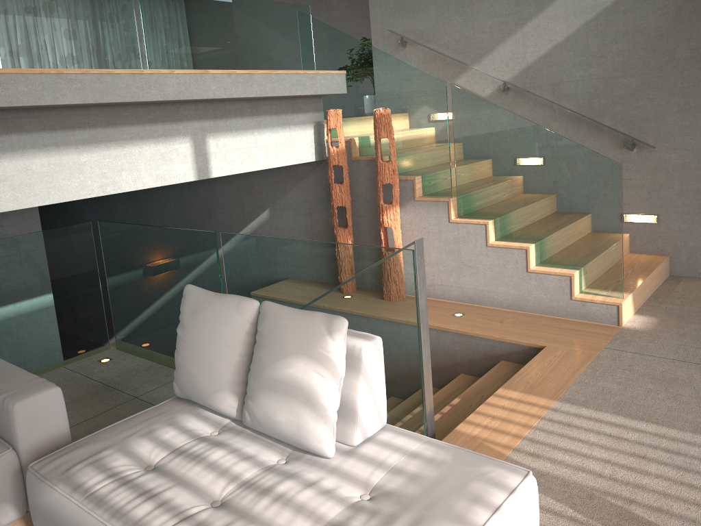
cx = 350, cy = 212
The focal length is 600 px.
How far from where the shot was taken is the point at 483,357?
4.27 meters

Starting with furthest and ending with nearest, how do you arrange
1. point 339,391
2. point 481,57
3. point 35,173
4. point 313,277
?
point 481,57
point 35,173
point 313,277
point 339,391

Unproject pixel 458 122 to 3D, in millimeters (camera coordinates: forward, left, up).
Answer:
(4779, -852, 710)

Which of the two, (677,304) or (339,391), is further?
(677,304)

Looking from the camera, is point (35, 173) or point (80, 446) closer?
point (80, 446)

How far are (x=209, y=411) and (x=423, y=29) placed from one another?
485 centimetres

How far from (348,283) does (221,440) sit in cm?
95

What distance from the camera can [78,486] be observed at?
2084 millimetres

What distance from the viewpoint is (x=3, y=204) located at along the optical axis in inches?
136

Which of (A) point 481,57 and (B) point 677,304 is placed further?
(A) point 481,57

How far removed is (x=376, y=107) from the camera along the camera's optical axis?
17.2 ft

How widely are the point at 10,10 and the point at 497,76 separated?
4.19m

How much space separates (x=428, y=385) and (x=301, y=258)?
0.90 metres

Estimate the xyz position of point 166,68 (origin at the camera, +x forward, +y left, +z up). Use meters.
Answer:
(4.14, 1.26, 0.99)

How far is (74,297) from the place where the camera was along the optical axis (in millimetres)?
4308

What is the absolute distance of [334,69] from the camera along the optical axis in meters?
5.47

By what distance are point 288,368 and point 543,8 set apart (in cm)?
455

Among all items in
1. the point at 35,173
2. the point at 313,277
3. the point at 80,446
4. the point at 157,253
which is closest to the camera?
the point at 80,446

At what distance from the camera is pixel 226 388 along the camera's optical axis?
97.2 inches

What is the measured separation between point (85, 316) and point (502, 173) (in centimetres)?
326

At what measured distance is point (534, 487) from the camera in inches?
78.3

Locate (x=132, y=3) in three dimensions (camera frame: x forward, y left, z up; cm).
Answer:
(392, 141, 136)

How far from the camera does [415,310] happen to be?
8.89 ft
